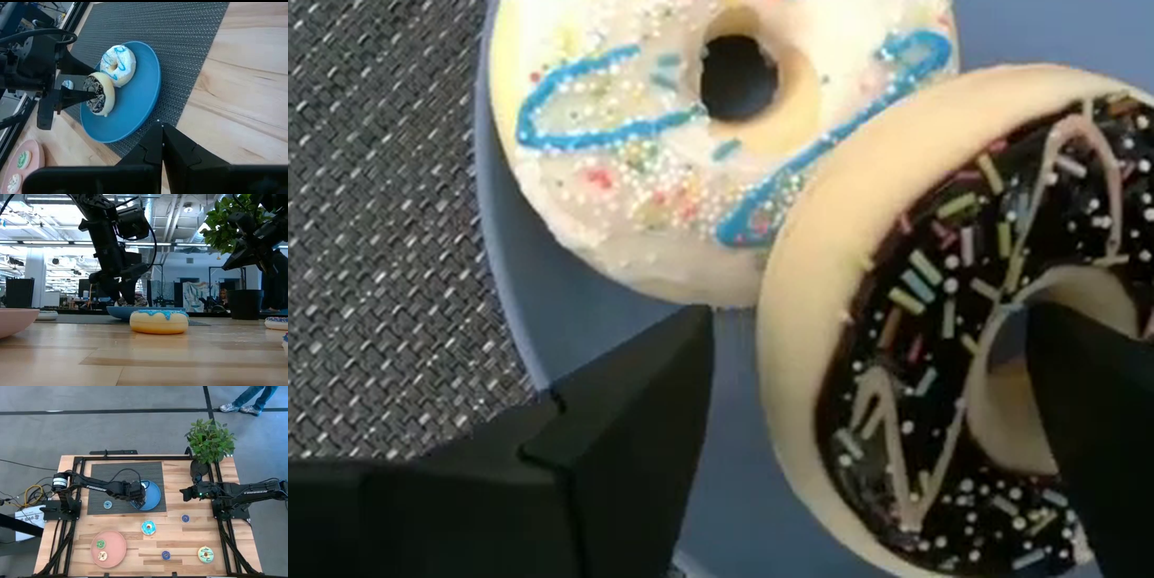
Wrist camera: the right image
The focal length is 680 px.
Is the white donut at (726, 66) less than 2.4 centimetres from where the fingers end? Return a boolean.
False
